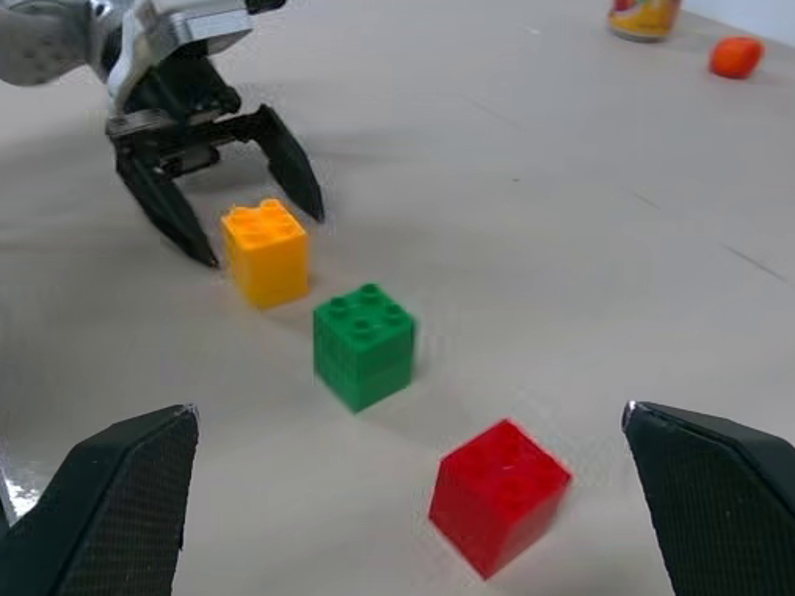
### how wide the red cube seen at (502,486) is? Roughly is fine.
43 millimeters

### Depth reading at the green cube seen at (366,333)? Roughly is fine.
234 millimeters

### When you look at this picture and think about how far things are from the camera, which would you say is nearer, the red cube seen at (502,486) or the yellow cube seen at (264,236)?
the red cube

